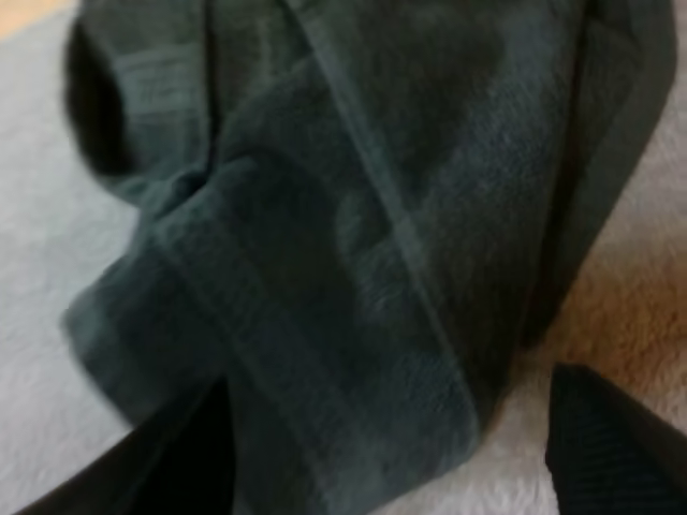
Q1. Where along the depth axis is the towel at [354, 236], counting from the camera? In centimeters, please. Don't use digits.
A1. Twenty-three centimetres

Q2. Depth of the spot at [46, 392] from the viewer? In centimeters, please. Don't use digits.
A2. Thirty-two centimetres

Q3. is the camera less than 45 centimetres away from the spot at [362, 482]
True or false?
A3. True

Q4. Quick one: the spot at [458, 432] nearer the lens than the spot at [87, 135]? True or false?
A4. True

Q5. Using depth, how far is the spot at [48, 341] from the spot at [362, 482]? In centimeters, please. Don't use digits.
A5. Eighteen centimetres

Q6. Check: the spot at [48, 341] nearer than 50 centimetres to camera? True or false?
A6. True

